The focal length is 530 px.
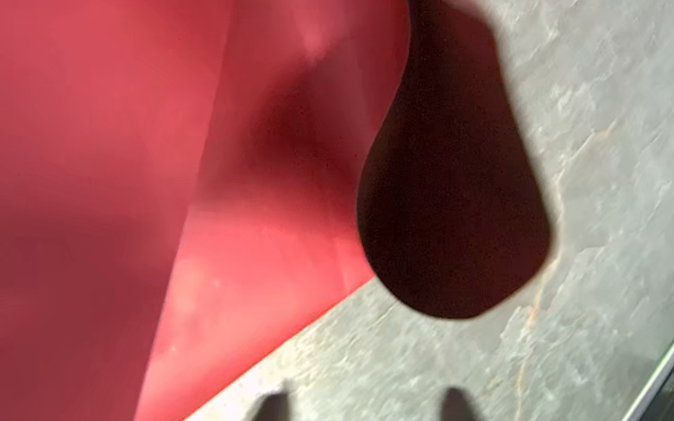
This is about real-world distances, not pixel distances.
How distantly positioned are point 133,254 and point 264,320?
4.8 cm

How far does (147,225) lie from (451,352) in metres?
0.139

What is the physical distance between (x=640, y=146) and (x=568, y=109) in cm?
8.6

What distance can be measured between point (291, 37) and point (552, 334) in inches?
7.72

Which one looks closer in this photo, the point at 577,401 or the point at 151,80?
the point at 151,80

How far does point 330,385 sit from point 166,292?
0.069 metres

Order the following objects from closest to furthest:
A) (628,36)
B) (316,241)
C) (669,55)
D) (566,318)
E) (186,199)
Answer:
(186,199) → (316,241) → (566,318) → (628,36) → (669,55)

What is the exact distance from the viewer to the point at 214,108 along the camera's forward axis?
169mm

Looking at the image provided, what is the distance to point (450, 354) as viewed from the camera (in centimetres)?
23.5

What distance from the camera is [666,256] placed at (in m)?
0.358

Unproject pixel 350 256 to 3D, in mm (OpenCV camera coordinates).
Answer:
(5, 15, 203)

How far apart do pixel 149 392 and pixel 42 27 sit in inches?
3.91

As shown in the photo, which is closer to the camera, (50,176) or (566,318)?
(50,176)

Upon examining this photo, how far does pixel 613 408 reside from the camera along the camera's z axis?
1.025ft

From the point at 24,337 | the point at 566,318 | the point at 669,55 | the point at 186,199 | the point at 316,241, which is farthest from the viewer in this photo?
the point at 669,55

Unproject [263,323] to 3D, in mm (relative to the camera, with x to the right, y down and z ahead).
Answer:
(-24, 33, 183)

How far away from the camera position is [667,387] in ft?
1.115

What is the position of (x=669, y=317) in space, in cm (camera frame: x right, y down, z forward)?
(21.8, 6.3, 35.7)

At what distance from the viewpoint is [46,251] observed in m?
0.144

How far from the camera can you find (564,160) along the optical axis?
11.38 inches

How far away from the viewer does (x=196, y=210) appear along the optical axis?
0.168 meters

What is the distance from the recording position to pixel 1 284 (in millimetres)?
139

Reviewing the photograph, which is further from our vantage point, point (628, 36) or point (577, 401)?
point (628, 36)
